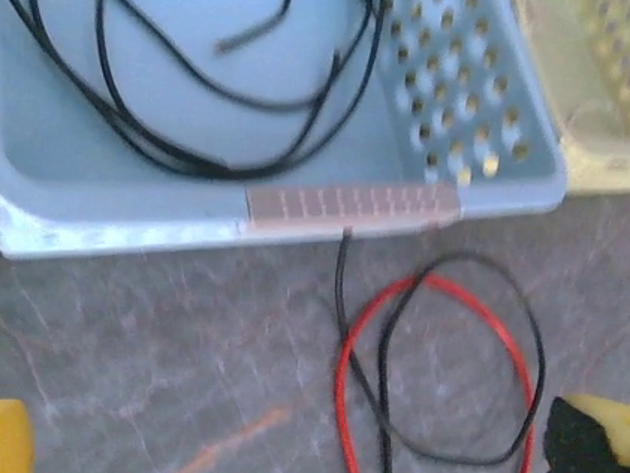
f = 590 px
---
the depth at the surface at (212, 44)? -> 26.5 cm
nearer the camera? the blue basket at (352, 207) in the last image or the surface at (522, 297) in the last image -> the blue basket at (352, 207) in the last image
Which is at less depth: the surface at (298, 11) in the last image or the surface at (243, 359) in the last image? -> the surface at (243, 359) in the last image
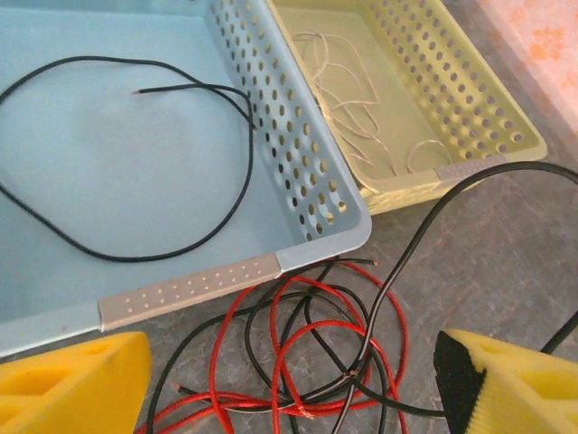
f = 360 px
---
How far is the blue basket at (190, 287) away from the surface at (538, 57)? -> 66.1 cm
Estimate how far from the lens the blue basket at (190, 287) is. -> 15.2 cm
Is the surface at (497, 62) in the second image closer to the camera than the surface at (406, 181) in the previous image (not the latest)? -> no
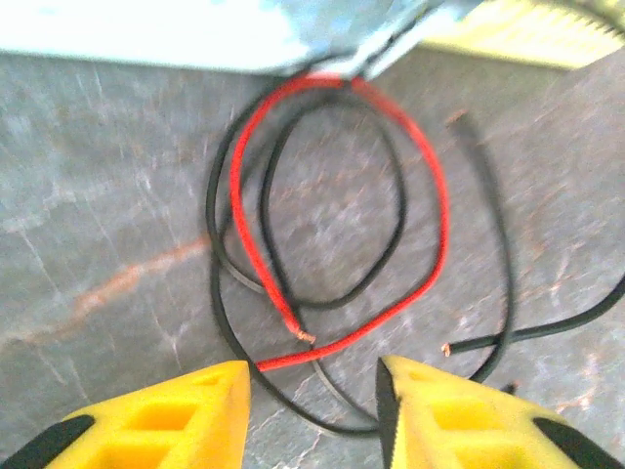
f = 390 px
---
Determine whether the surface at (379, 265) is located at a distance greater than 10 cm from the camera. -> yes
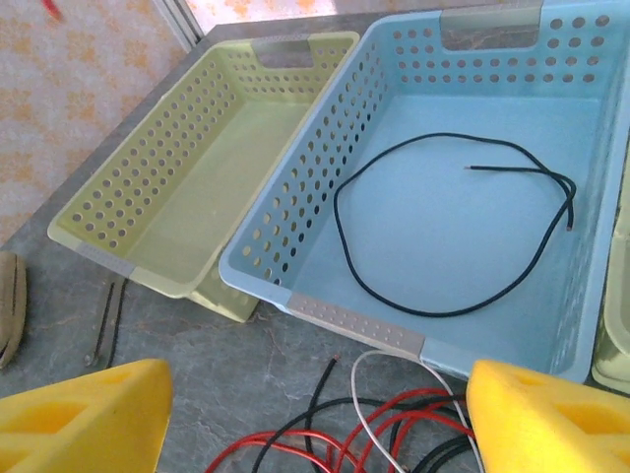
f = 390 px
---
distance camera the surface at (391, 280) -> 29.8 cm
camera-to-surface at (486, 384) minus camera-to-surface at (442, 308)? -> -18.8 cm
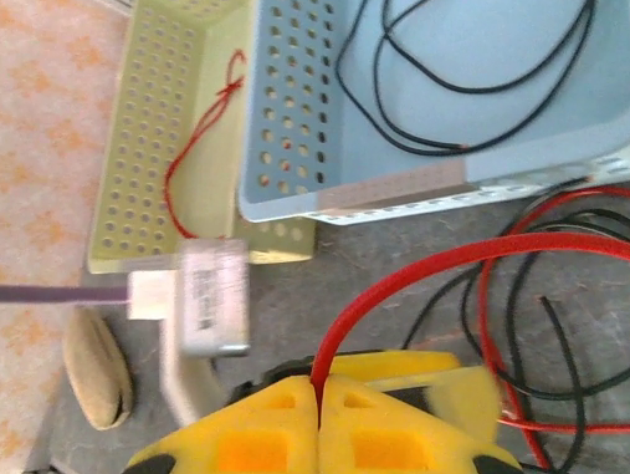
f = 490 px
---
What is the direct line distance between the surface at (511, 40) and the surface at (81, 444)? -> 58.4 cm
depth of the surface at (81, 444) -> 55.5 cm
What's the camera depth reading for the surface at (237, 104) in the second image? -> 31.3 cm
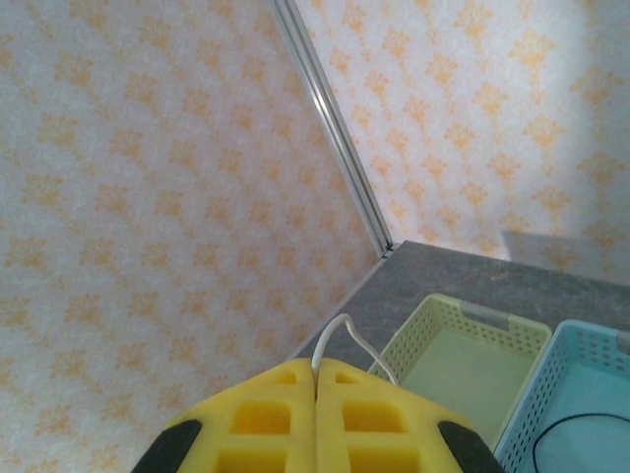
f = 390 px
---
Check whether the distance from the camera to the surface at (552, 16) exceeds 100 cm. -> no
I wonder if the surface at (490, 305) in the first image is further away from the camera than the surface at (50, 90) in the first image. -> yes
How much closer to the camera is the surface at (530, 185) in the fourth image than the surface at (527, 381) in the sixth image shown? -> 18.9 cm
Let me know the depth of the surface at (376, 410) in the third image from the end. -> 23.4 cm
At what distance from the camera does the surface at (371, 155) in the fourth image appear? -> 38.0 cm
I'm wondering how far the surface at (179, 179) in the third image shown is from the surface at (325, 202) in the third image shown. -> 6.0 cm
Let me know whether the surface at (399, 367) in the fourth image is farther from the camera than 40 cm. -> no
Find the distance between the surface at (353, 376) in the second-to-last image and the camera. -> 21.0 cm
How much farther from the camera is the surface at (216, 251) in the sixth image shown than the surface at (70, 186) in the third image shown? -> 63.7 cm
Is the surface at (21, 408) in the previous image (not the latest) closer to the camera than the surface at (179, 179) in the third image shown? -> no
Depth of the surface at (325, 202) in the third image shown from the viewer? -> 16.4 cm
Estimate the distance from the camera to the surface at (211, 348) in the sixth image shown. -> 78.0 cm
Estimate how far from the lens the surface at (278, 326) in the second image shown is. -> 24.3 cm
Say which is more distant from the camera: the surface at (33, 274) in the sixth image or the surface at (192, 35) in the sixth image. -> the surface at (192, 35) in the sixth image
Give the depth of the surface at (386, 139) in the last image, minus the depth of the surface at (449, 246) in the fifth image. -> 54.2 cm
